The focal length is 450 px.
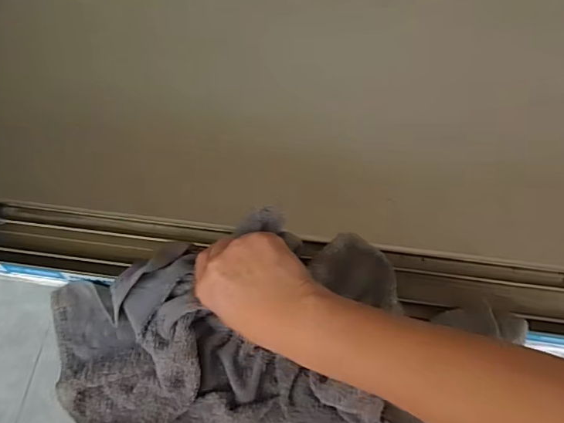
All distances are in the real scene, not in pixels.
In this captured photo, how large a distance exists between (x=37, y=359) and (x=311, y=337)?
270mm

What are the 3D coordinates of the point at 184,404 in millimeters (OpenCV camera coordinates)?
(-82, 160, 386)

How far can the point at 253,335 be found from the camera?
33.5 cm

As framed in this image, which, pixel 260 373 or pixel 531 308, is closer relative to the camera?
pixel 260 373

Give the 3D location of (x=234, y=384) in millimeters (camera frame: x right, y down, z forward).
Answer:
(-42, 149, 400)

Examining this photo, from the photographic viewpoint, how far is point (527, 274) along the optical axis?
44.7cm

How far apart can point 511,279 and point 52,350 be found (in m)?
0.436

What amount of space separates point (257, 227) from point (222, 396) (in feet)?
0.489

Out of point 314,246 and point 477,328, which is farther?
point 314,246

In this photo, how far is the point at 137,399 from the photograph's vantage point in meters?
0.399

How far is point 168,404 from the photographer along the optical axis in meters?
0.386

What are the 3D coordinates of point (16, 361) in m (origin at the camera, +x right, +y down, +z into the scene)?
(-0.244, 0.137, 0.415)

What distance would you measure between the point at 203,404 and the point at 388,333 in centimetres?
18.4

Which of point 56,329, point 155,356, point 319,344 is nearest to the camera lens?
point 319,344

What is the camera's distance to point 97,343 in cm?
41.8

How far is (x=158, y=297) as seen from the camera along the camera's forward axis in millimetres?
397

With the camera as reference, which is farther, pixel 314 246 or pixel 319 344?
pixel 314 246

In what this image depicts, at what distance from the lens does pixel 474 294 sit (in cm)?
41.0

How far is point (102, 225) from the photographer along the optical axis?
1.540 feet

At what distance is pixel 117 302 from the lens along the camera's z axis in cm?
39.3

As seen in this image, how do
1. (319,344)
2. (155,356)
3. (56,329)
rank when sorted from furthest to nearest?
(56,329) → (155,356) → (319,344)

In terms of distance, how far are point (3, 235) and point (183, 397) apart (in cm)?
25.7

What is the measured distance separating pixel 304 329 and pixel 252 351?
0.112 metres
